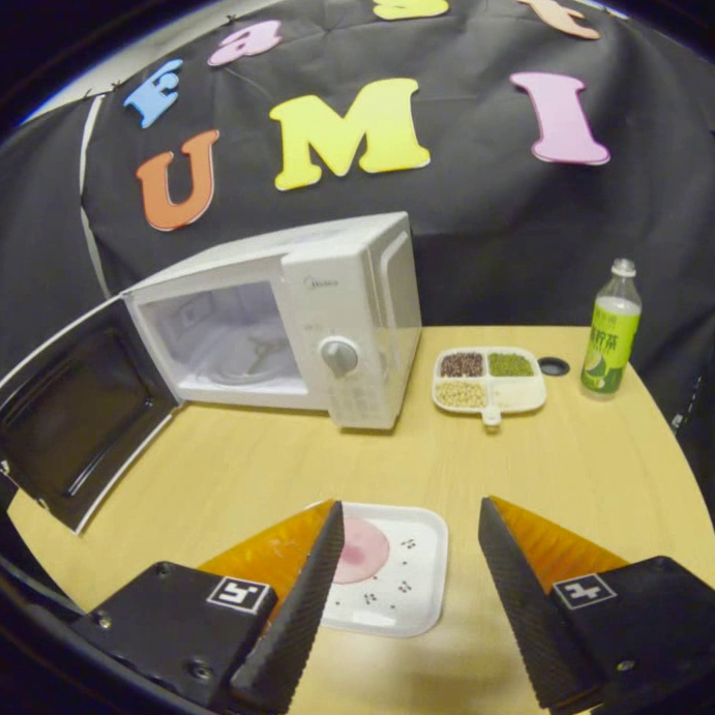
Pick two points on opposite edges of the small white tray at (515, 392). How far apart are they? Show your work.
True size ≈ 16.2 cm
Opposite edges: (432, 386), (544, 386)
Size in the image = 544 - 432 = 112 px
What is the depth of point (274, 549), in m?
0.10
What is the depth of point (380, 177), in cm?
56.8
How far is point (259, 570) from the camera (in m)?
0.08
